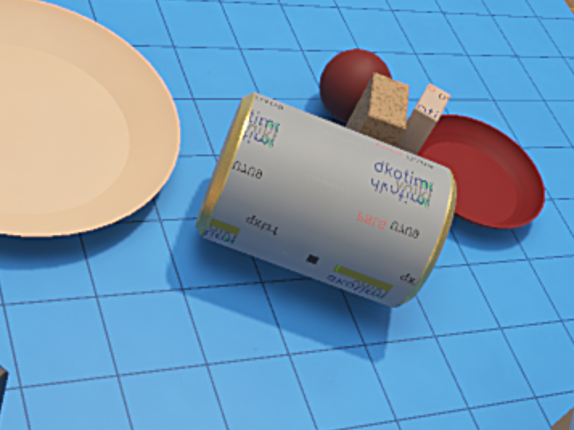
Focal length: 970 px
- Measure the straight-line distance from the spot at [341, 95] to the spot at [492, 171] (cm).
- 10.9 cm
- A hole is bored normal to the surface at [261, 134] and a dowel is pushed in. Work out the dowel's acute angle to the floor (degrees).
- 74°
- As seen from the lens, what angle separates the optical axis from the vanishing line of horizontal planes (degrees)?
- 45°
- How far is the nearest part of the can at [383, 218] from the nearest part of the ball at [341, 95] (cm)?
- 5.8 cm
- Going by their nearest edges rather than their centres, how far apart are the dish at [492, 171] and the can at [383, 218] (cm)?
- 2.9 cm
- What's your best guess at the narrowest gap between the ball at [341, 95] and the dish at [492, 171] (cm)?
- 2.1 cm
